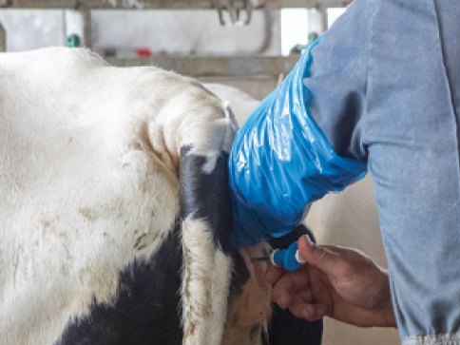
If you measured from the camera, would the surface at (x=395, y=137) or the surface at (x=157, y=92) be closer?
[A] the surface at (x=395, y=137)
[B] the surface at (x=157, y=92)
A
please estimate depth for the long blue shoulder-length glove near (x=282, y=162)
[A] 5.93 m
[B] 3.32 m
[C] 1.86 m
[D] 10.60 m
C
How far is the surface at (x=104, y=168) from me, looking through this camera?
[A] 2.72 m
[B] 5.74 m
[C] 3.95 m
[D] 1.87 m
D
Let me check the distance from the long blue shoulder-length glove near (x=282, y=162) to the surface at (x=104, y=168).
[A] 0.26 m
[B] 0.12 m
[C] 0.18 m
A
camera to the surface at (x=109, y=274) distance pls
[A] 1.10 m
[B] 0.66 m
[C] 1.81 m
C
